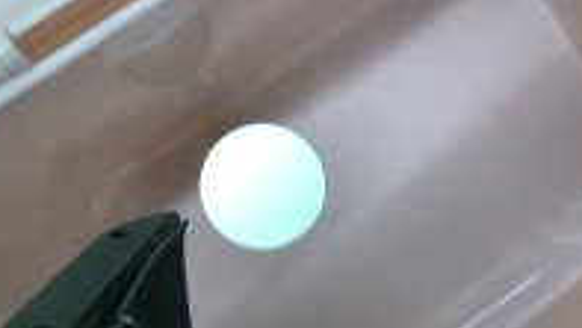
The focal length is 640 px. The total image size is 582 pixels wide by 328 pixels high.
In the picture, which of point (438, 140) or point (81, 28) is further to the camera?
point (438, 140)

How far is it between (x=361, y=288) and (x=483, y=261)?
0.172 ft

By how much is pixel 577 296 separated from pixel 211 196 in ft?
0.518

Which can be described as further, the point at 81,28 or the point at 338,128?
the point at 338,128

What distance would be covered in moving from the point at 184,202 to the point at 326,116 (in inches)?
2.60

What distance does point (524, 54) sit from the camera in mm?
266

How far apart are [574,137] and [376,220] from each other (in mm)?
92

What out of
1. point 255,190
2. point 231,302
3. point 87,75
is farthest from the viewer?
point 231,302

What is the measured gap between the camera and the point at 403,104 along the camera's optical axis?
10.36 inches

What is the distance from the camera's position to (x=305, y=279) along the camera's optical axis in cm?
25.8

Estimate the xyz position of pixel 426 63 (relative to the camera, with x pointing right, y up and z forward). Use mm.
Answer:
(56, 41, 264)

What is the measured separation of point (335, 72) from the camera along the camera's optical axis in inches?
10.35

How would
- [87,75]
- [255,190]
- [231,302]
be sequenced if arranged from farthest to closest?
[231,302] → [255,190] → [87,75]

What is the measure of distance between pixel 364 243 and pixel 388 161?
0.116 ft

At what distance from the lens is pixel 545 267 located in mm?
261

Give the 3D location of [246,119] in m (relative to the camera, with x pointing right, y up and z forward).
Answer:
(-0.017, 0.017, 0.261)

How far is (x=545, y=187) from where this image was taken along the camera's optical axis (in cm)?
26.3

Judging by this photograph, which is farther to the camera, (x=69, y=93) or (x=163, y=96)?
(x=163, y=96)

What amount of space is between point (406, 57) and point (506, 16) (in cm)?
4.7

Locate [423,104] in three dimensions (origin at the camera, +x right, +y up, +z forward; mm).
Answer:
(55, 24, 263)

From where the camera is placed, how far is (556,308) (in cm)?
25.5

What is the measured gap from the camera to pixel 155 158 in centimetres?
25.9

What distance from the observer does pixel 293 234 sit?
0.672 feet
